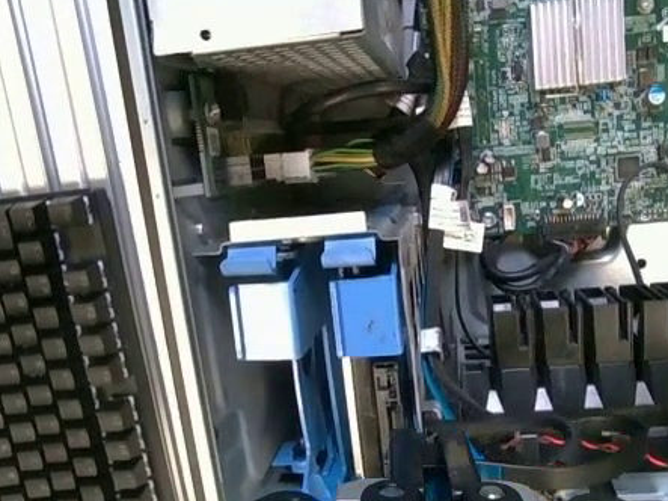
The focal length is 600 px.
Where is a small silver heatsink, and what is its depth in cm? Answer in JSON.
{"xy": [581, 26], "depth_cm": 28.7}
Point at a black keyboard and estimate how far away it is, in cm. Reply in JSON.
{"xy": [33, 346], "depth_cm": 35.7}
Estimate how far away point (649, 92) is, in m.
0.291
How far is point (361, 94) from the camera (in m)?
0.234
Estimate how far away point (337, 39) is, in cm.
17.4
